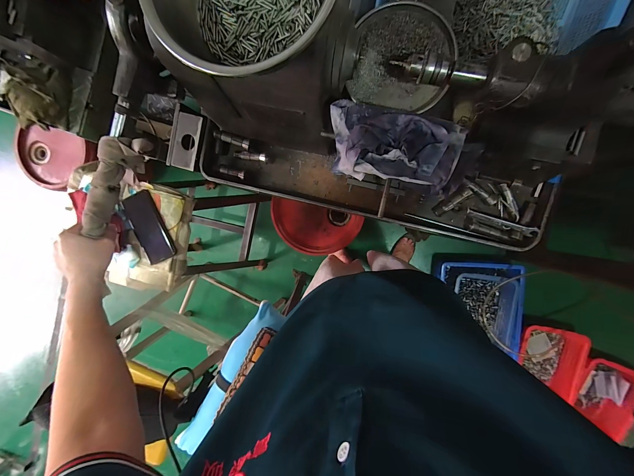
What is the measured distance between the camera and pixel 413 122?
319 millimetres

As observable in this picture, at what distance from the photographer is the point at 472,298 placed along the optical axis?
114.0 cm

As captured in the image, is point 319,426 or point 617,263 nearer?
point 319,426

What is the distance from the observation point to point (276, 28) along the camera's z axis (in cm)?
28.3

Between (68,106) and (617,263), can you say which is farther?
(617,263)

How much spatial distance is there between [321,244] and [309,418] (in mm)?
708

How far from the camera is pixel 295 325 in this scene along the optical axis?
1.250 ft

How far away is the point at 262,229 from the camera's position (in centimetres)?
129.2

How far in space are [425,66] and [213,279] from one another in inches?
44.76

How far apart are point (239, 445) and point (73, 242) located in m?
0.357

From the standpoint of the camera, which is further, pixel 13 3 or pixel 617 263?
pixel 617 263

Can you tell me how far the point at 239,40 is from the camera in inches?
11.34

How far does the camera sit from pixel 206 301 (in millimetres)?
1356

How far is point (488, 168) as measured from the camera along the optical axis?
1.670 feet

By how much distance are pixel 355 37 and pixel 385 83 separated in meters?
0.096

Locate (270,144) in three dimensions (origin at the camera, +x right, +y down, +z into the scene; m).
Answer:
(-0.100, -0.198, 0.578)

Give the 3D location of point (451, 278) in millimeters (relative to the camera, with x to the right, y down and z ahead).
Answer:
(579, 173, 1166)

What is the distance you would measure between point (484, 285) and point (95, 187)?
1303 millimetres

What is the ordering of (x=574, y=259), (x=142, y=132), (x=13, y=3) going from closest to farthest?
(x=13, y=3) → (x=142, y=132) → (x=574, y=259)

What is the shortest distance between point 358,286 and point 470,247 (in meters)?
0.932

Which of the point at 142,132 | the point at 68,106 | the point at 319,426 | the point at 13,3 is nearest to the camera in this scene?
the point at 319,426

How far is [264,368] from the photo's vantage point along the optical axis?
0.313 m

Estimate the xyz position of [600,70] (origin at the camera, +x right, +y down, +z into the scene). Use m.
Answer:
(0.290, -0.172, 0.278)
